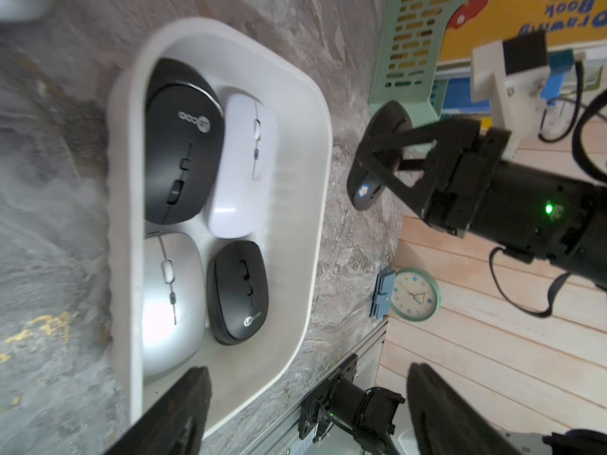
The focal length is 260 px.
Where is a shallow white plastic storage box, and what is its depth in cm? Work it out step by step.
Location: (237, 66)
Endpoints: (218, 22), (222, 423)
Size in the image = √((222 − 218)² + (423 − 22)²) = 401 px
Physical size ≈ 24.9 cm
Distance = focal length × physical size ÷ size in the image = 260 × 24.9 ÷ 401 = 16.1 cm
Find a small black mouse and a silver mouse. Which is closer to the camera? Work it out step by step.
Small black mouse: pixel (237, 279), depth ≈ 23.4 cm
Silver mouse: pixel (175, 277), depth ≈ 18.6 cm
Compare the depths: 18.6 < 23.4
Closer to the camera: silver mouse
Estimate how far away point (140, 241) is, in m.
0.125
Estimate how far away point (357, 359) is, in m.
0.591
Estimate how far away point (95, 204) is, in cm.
16.1
